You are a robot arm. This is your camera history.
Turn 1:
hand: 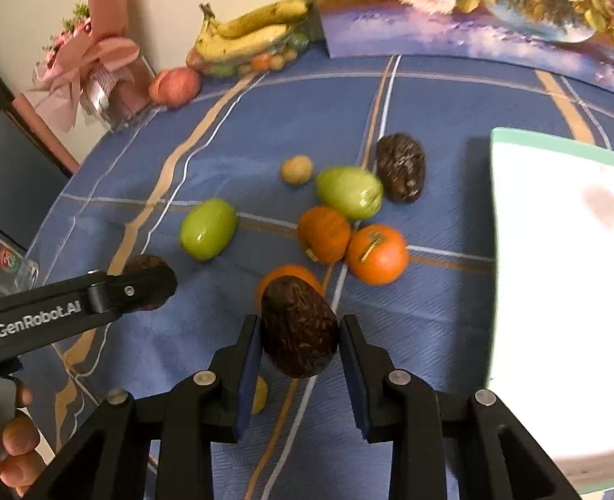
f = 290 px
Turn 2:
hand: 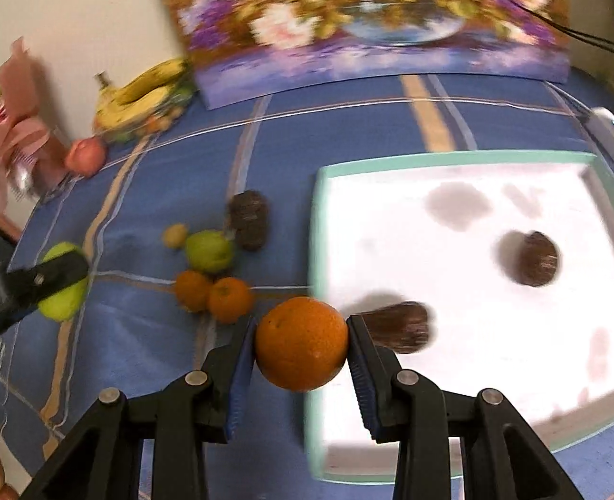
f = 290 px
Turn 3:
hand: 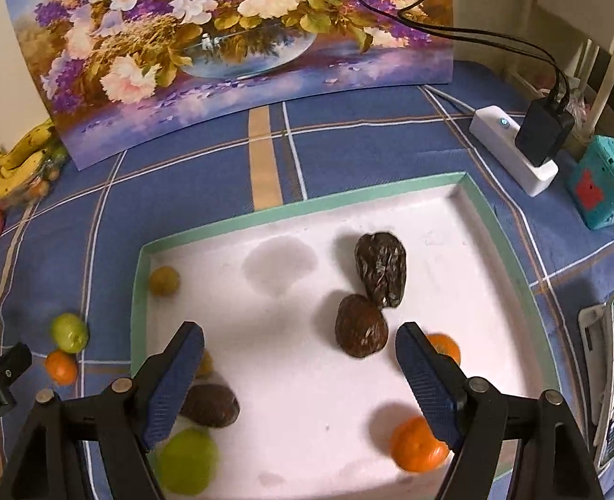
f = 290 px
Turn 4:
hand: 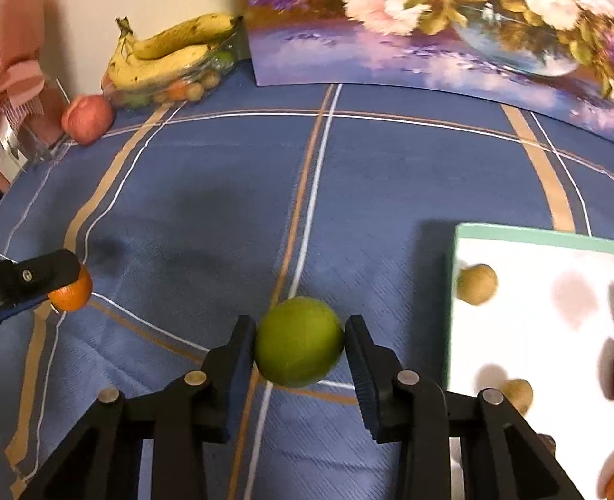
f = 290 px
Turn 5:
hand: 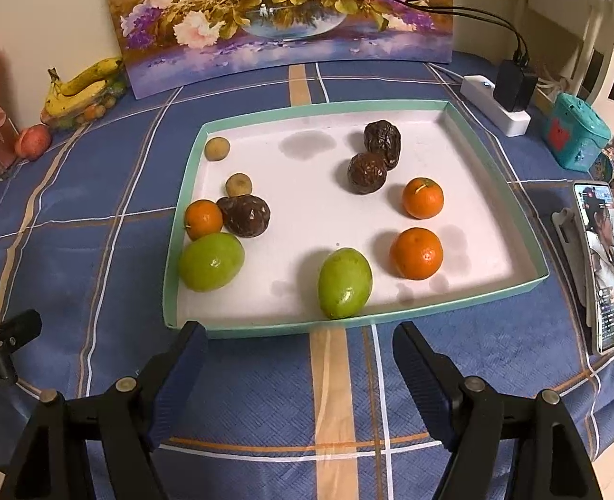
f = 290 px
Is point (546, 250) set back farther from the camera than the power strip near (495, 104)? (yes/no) No.
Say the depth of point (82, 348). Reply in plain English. 193 mm or so.
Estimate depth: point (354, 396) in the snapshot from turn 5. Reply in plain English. It's 171 mm away.
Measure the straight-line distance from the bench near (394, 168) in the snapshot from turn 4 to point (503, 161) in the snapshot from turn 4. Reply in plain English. roughly 103 mm
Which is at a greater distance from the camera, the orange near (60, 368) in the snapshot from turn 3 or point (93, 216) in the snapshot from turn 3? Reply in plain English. It's point (93, 216) in the snapshot from turn 3.
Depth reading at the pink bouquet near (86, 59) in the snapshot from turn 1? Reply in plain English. It's 295 mm away.
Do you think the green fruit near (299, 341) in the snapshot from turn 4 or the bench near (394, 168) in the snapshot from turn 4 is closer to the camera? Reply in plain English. It looks like the green fruit is nearer.
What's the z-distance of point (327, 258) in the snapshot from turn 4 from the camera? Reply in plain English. Close to 183 mm.
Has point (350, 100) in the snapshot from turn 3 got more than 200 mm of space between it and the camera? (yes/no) Yes.
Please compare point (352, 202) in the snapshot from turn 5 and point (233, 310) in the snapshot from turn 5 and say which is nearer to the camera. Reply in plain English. It looks like point (233, 310) in the snapshot from turn 5 is nearer.
